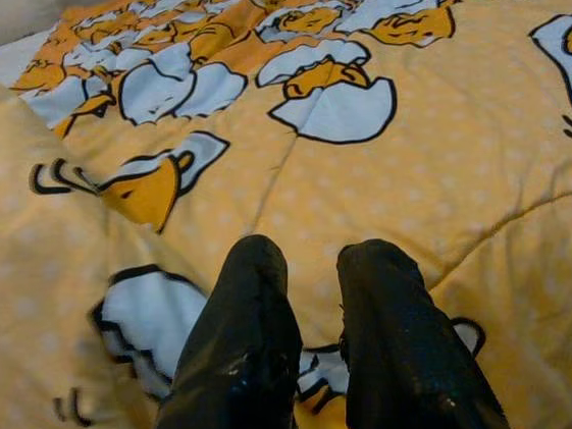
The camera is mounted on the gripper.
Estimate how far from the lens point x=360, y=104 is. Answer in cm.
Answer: Looks like 42.1 cm.
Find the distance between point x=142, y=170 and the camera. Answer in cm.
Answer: About 39.2 cm from the camera.
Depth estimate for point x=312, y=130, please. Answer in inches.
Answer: I'd say 15.7 in.
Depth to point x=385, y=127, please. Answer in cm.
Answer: Estimated at 38.5 cm.
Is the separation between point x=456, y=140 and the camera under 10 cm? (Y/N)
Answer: N
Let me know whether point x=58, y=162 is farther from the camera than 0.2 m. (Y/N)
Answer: Y
